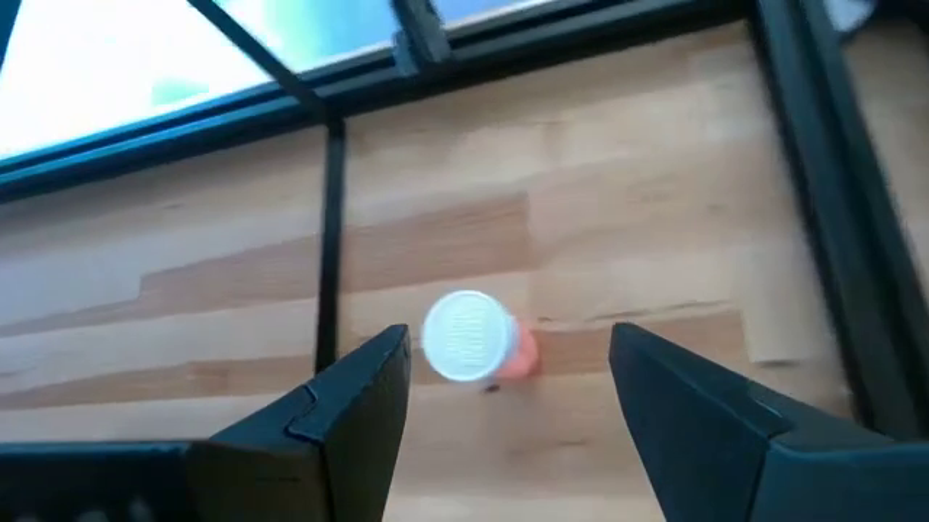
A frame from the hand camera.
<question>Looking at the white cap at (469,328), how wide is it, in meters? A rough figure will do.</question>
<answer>0.03 m</answer>
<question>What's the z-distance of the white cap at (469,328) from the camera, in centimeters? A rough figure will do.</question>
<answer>14 cm</answer>
